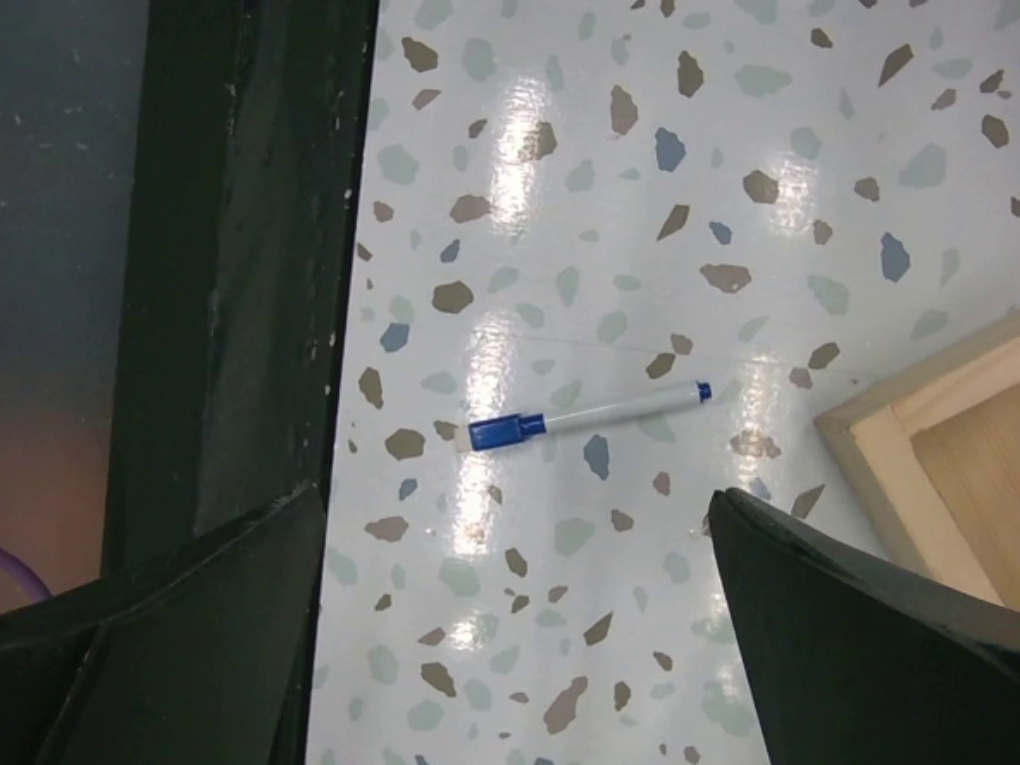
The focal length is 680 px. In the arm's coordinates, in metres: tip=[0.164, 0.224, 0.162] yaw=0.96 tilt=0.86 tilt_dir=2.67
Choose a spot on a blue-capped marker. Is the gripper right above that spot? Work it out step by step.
Blue-capped marker: pixel (488, 435)
Going straight down, the gripper lands at: (572, 455)
Gap right in the picture ≈ -0.036 m
Gap up in the picture ≈ 0.009 m
Picture right, in the arm's axes = (cos(yaw), sin(yaw)) = (cos(0.96), sin(0.96)) = (0.574, 0.819)
Picture up, in the arm's axes = (-sin(yaw), cos(yaw)) = (-0.819, 0.574)
Move = gap right × picture right + gap up × picture up = -0.036 × (0.574, 0.819) + 0.009 × (-0.819, 0.574) = (-0.028, -0.024) m
Target = tip + move = (0.164, 0.224) + (-0.028, -0.024) = (0.136, 0.200) m
Length of the move = √((-0.028)² + (-0.024)²) = 0.037 m
Lined up (within 0.02 m)? 0.037 ≥ 0.02, so no
